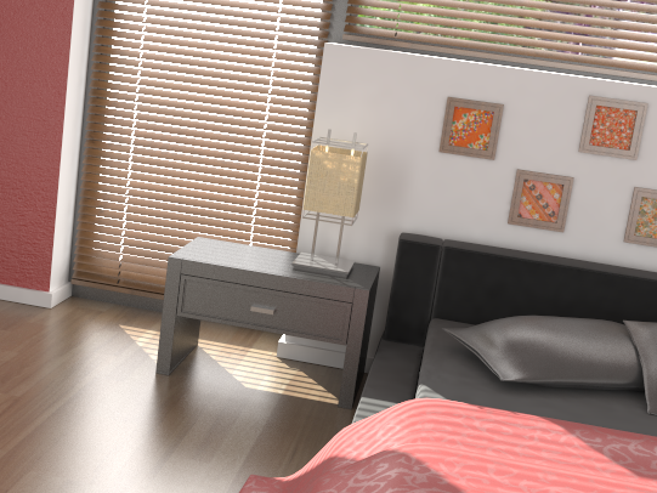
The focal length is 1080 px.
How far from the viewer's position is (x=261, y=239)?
4.36m

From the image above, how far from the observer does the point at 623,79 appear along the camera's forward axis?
409 cm

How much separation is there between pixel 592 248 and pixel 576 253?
2.3 inches

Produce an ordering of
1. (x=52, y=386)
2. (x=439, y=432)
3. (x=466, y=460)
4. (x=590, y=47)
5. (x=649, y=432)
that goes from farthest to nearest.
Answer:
1. (x=590, y=47)
2. (x=52, y=386)
3. (x=649, y=432)
4. (x=439, y=432)
5. (x=466, y=460)

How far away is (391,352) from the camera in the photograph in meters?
3.76

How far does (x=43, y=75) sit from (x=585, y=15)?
2096 millimetres

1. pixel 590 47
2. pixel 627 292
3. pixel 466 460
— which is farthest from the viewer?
pixel 590 47

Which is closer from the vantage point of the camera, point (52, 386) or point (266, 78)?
point (52, 386)

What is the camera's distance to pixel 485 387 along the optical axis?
3.12 metres

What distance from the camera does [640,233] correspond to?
388 centimetres

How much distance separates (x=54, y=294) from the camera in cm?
434

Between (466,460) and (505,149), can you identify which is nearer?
(466,460)

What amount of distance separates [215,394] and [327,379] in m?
0.50

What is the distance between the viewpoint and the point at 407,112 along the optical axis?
3917 millimetres

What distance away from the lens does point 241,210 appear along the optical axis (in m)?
4.35

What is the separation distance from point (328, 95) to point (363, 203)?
418 millimetres

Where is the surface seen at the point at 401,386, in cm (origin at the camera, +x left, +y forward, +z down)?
(-23, 341, 44)

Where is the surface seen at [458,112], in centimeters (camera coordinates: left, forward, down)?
(-46, 389, -48)

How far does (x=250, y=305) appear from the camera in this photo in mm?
3673

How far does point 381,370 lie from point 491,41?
55.8 inches

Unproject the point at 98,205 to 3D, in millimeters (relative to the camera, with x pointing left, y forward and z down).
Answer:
(952, 4427, -169)

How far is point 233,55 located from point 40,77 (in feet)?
2.52
